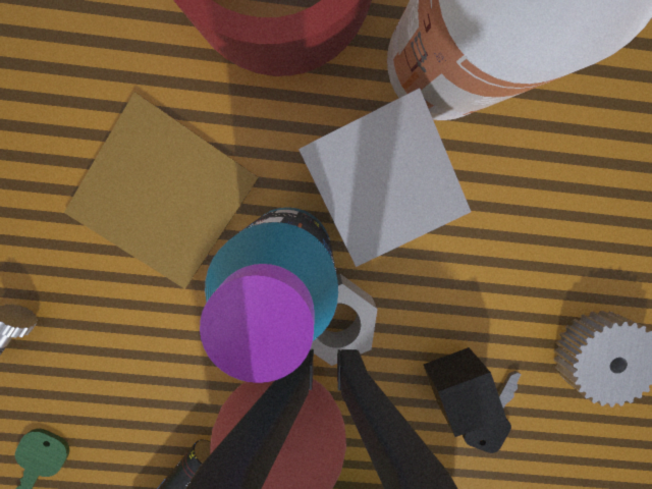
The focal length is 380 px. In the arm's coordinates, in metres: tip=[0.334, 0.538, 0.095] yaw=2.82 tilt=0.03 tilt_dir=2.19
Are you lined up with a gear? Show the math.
Gear: pixel (595, 355)
Spot straight below the gripper: (323, 317)
Gap right in the image ≈ 0.145 m
Gap up in the image ≈ -0.014 m
Image right, in the arm's axes = (cos(yaw), sin(yaw)) = (cos(2.82), sin(2.82)) = (-0.949, 0.316)
Image up, in the arm's axes = (-sin(yaw), cos(yaw)) = (-0.316, -0.949)
Move = gap right * image right + gap up * image up = 0.145 * (-0.949, 0.316) + (-0.014) * (-0.316, -0.949) = (-0.133, 0.059) m
New position = tip + move = (0.334, 0.538) + (-0.133, 0.059) = (0.201, 0.597) m
Distance to move = sqrt((-0.133)^2 + 0.059^2) = 0.145 m
Lined up (within 0.02 m)? 0.145 >= 0.02, so no
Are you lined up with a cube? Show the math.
Cube: pixel (465, 391)
Spot straight below the gripper: (323, 317)
Gap right in the image ≈ 0.072 m
Gap up in the image ≈ -0.029 m
Image right, in the arm's axes = (cos(yaw), sin(yaw)) = (cos(2.82), sin(2.82)) = (-0.949, 0.316)
Image up, in the arm's axes = (-sin(yaw), cos(yaw)) = (-0.316, -0.949)
Move = gap right * image right + gap up * image up = 0.072 * (-0.949, 0.316) + (-0.029) * (-0.316, -0.949) = (-0.059, 0.050) m
New position = tip + move = (0.334, 0.538) + (-0.059, 0.050) = (0.275, 0.588) m
Distance to move = sqrt((-0.059)^2 + 0.050^2) = 0.077 m
Lined up (within 0.02 m)? 0.077 >= 0.02, so no
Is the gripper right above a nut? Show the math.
Nut: pixel (356, 330)
Spot straight below the gripper: (323, 317)
Gap right in the image ≈ 0.017 m
Gap up in the image ≈ -0.003 m
Image right, in the arm's axes = (cos(yaw), sin(yaw)) = (cos(2.82), sin(2.82)) = (-0.949, 0.316)
Image up, in the arm's axes = (-sin(yaw), cos(yaw)) = (-0.316, -0.949)
Move = gap right * image right + gap up * image up = 0.017 * (-0.949, 0.316) + (-0.003) * (-0.316, -0.949) = (-0.015, 0.008) m
New position = tip + move = (0.334, 0.538) + (-0.015, 0.008) = (0.319, 0.546) m
Distance to move = sqrt((-0.015)^2 + 0.008^2) = 0.017 m
Lined up (within 0.02 m)? 0.017 < 0.02, so yes
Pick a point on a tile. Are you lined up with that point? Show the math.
Tile: pixel (160, 192)
Spot straight below the gripper: (323, 317)
Gap right in the image ≈ -0.085 m
Gap up in the image ≈ 0.070 m
Image right, in the arm's axes = (cos(yaw), sin(yaw)) = (cos(2.82), sin(2.82)) = (-0.949, 0.316)
Image up, in the arm's axes = (-sin(yaw), cos(yaw)) = (-0.316, -0.949)
Move = gap right * image right + gap up * image up = -0.085 * (-0.949, 0.316) + 0.070 * (-0.316, -0.949) = (0.059, -0.093) m
New position = tip + move = (0.334, 0.538) + (0.059, -0.093) = (0.393, 0.445) m
Distance to move = sqrt(0.059^2 + (-0.093)^2) = 0.110 m
Lined up (within 0.02 m)? 0.110 >= 0.02, so no
